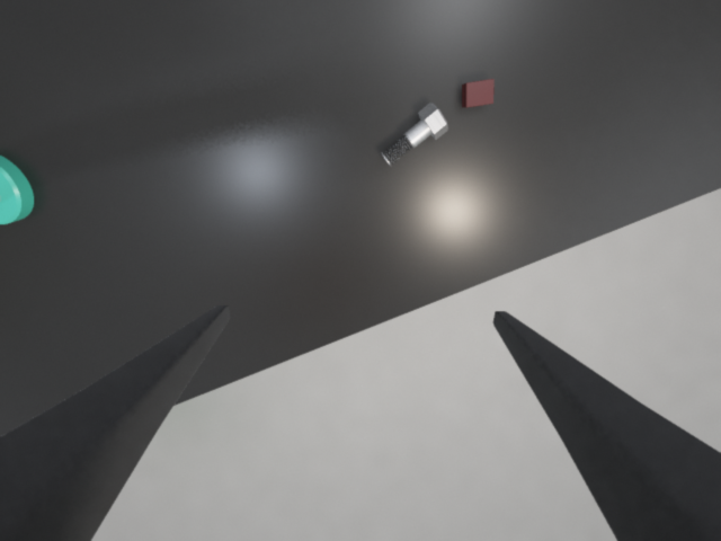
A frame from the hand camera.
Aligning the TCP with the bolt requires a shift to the right.
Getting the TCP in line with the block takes five inches right and four inches up.
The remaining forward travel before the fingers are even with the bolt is eleven inches.
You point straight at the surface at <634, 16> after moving eleven inches right and seven inches up.
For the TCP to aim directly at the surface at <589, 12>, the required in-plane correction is nine inches right and seven inches up.
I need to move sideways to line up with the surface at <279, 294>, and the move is five inches left.
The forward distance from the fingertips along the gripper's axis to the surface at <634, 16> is twelve inches.
